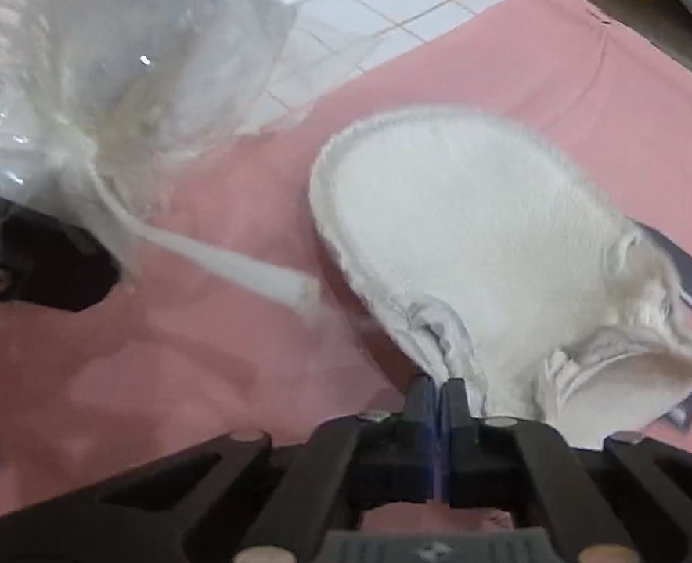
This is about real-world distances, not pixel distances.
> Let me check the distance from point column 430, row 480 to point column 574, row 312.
approximately 10.0 centimeters
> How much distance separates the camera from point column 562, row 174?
approximately 20.2 centimeters
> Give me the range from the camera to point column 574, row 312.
approximately 17.4 centimeters
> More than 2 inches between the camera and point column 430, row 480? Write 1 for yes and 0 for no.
1
